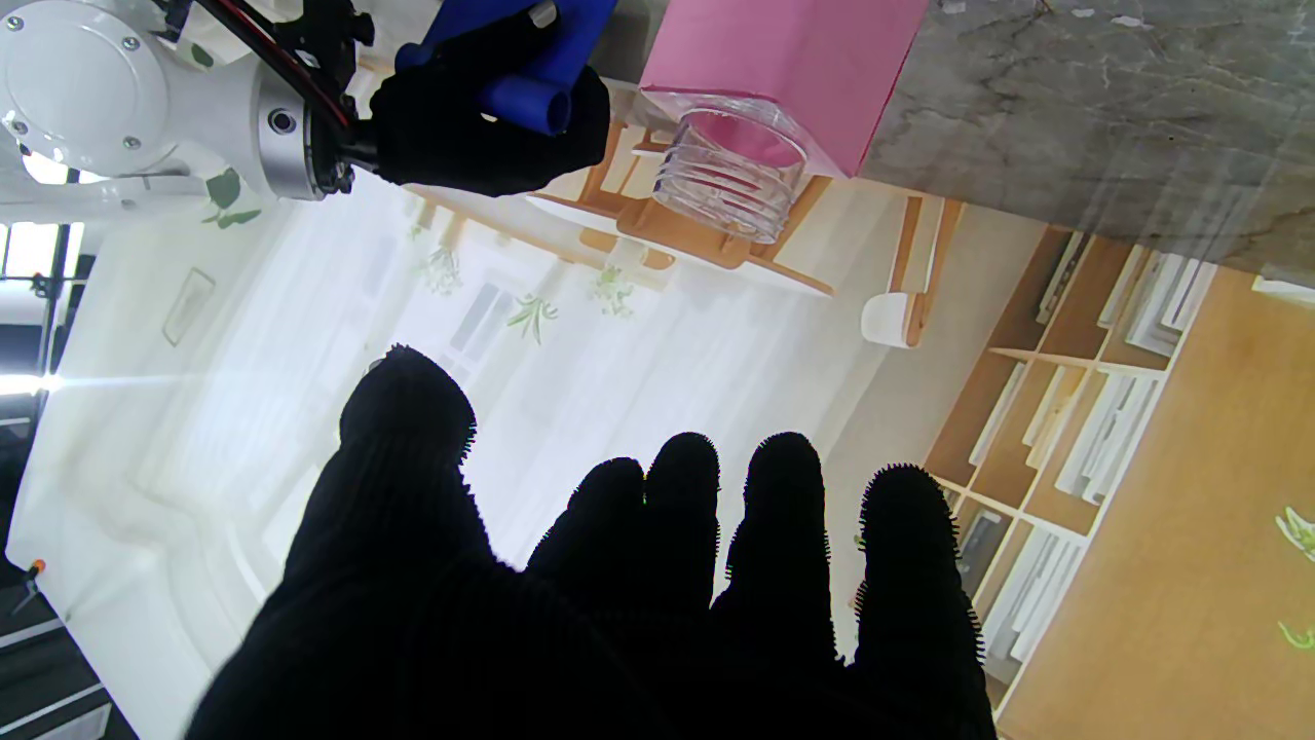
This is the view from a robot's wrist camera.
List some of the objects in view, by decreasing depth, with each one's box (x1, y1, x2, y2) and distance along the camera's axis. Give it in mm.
clear plastic jar: [653, 96, 807, 244], 175 mm
pink box: [640, 0, 927, 177], 158 mm

